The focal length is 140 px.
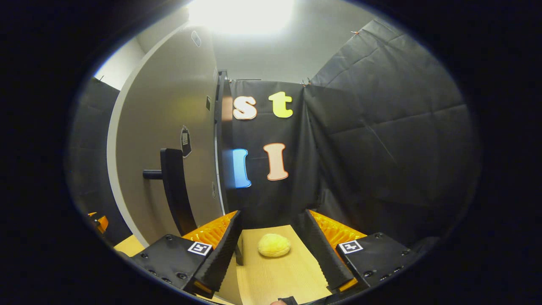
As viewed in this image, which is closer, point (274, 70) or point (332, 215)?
point (332, 215)

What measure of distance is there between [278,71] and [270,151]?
0.849 m

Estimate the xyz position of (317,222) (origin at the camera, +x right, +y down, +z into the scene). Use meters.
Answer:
(0.045, 0.074, 0.111)

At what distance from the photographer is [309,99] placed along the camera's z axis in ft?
3.070

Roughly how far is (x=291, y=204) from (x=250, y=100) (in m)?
0.933

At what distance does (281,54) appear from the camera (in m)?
1.065

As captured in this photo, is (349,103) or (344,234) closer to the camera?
(344,234)

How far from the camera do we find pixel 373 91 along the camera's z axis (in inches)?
15.07

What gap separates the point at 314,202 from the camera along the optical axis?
3.001 feet

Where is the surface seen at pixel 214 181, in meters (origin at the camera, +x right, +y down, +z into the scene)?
(-0.149, 0.077, 0.323)

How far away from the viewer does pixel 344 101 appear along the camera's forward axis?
57.9 centimetres

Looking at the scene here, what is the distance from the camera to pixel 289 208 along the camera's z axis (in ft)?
3.004

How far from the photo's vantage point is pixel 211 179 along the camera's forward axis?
297mm

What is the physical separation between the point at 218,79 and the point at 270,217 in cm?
98.5

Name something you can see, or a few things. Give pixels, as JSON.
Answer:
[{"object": "dark handle", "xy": [173, 190]}, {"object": "table", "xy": [279, 279]}]

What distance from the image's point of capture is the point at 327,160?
81.4cm

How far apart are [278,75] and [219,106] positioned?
3.085ft
